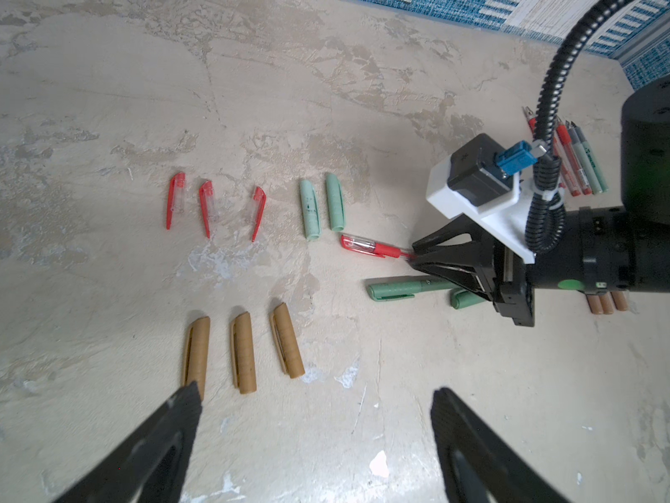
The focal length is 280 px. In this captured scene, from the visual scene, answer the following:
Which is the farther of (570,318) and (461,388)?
(570,318)

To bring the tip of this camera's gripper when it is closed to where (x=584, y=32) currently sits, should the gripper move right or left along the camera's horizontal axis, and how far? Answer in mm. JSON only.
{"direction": "right", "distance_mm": 122}

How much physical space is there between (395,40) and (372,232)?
11.74 inches

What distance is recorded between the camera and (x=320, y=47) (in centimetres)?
36.1

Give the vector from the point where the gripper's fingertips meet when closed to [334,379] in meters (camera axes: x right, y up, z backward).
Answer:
(0.006, -0.058, -0.158)

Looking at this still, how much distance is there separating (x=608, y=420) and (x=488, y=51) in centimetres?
52.1

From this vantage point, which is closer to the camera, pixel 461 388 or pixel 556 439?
pixel 461 388

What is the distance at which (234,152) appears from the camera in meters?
0.278

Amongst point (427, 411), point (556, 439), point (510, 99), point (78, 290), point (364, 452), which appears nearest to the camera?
point (78, 290)

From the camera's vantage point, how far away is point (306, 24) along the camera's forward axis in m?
0.365

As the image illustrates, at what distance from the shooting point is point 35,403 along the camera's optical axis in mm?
179

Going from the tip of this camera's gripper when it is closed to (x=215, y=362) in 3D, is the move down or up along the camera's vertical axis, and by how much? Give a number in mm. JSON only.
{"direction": "down", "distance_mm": 36}

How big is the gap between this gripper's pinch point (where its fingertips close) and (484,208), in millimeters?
165

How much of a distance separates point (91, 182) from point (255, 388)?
0.213 meters

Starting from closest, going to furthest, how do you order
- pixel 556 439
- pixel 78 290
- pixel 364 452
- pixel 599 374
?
1. pixel 78 290
2. pixel 364 452
3. pixel 556 439
4. pixel 599 374

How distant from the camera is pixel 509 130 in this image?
0.446m

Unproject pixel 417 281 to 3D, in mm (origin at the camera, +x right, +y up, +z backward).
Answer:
(84, -28, -300)

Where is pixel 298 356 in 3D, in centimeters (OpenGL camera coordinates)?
(-3.2, -8.2, -23.7)

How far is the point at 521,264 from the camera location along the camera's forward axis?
0.720 feet

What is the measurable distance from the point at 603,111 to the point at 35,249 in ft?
2.819

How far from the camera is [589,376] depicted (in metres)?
0.359

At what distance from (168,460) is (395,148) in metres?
0.348

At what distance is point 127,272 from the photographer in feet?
0.713

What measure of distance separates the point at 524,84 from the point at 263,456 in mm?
629

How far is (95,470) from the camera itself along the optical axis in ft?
0.206

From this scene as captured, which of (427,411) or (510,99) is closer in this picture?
(427,411)

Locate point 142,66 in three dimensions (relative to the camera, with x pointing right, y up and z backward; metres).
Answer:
(-0.198, 0.177, -0.269)
